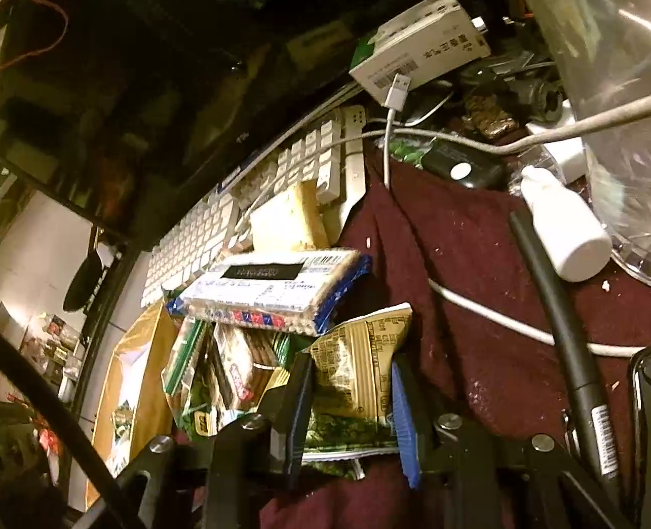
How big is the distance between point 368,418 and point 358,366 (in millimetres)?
21

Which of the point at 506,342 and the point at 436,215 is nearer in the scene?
the point at 506,342

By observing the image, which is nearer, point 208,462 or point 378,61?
point 208,462

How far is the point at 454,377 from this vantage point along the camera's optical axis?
11.2cm

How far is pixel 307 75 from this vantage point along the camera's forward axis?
268 millimetres

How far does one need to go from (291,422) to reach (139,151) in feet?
1.341

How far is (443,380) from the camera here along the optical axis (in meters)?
0.113

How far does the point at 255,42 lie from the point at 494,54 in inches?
8.24

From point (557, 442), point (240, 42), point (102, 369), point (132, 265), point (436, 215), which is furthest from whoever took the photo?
point (132, 265)

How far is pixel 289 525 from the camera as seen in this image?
115 mm

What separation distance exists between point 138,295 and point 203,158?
38.07 inches

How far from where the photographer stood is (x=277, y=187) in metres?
0.280

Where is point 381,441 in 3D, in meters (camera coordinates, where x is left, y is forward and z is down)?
(-0.020, 0.102, 0.066)

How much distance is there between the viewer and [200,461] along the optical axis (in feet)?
0.219

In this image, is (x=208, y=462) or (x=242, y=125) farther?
(x=242, y=125)

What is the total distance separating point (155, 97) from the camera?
0.282 meters

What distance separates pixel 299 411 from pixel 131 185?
45.0 cm

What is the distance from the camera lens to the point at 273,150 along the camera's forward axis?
0.317m

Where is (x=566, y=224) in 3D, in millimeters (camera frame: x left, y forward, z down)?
(-85, 87, -16)

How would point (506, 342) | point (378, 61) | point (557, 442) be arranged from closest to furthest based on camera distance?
point (557, 442) → point (506, 342) → point (378, 61)

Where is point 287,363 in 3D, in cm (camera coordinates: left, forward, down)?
(1.9, 14.7, 4.8)

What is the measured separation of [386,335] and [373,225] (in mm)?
91

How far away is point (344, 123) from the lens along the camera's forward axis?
0.264 metres
